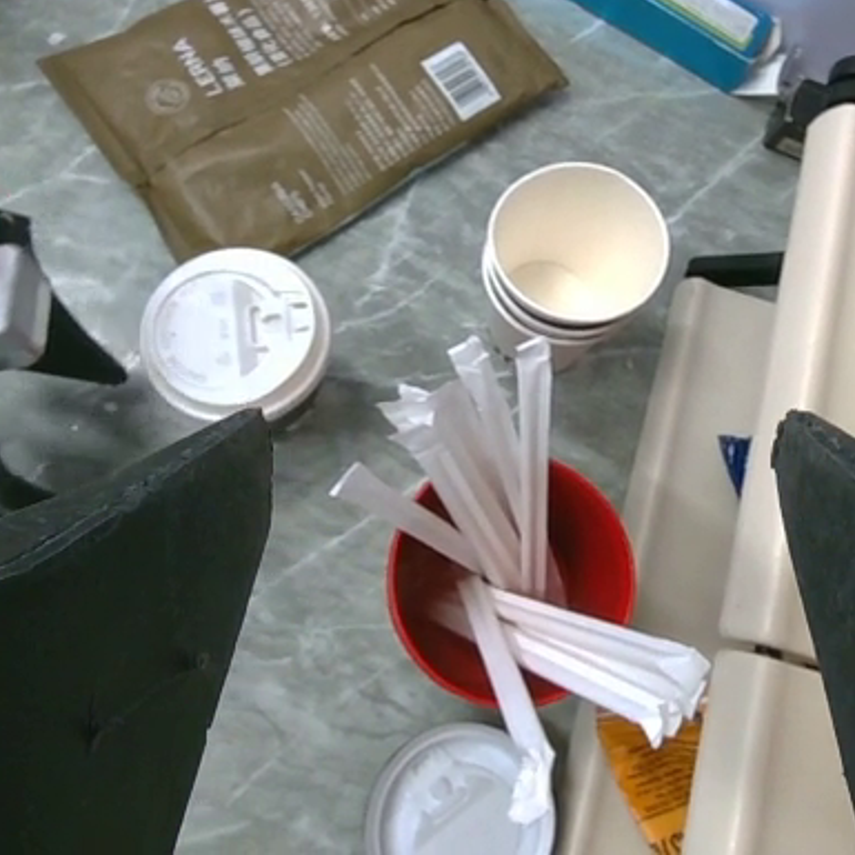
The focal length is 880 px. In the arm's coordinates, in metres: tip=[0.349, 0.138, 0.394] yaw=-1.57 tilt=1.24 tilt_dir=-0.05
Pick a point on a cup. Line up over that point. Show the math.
Cup: at (587, 534)
Where the gripper would land: (448, 572)
Error right in the picture: about 0.064 m
Error up in the picture: about 0.016 m
Picture right, in the arm's axes = (cos(yaw), sin(yaw)) = (cos(-1.57), sin(-1.57)) = (0.001, -1.000)
Picture up, in the arm's axes = (-sin(yaw), cos(yaw)) = (1.000, 0.001)
Move = error right * picture right + error up * picture up = 0.064 * (0.001, -1.000) + 0.016 * (1.000, 0.001) = (0.016, -0.064) m
New position = tip + move = (0.349, 0.138) + (0.016, -0.064) = (0.365, 0.074) m
Length of the move = sqrt(0.016^2 + (-0.064)^2) = 0.066 m
Lined up already (within 0.02 m)? 0.066 >= 0.02, so no
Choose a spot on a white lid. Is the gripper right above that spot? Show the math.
White lid: at (236, 332)
Where the gripper would land: (448, 572)
Error right in the picture: about -0.108 m
Error up in the picture: about 0.104 m
Picture right, in the arm's axes = (cos(yaw), sin(yaw)) = (cos(-1.57), sin(-1.57)) = (0.001, -1.000)
Picture up, in the arm's axes = (-sin(yaw), cos(yaw)) = (1.000, 0.001)
Move = error right * picture right + error up * picture up = -0.108 * (0.001, -1.000) + 0.104 * (1.000, 0.001) = (0.104, 0.108) m
New position = tip + move = (0.349, 0.138) + (0.104, 0.108) = (0.453, 0.246) m
Length of the move = sqrt(0.104^2 + 0.108^2) = 0.150 m
Lined up (within 0.02 m)? 0.150 >= 0.02, so no
